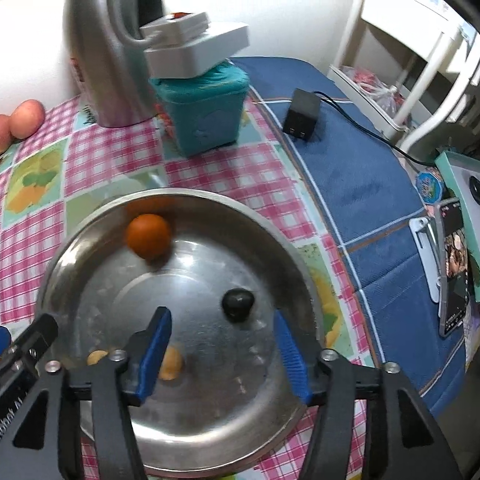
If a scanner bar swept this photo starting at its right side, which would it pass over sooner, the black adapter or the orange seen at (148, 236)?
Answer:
The black adapter.
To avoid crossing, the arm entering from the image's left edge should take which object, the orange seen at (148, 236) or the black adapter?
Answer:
The orange.
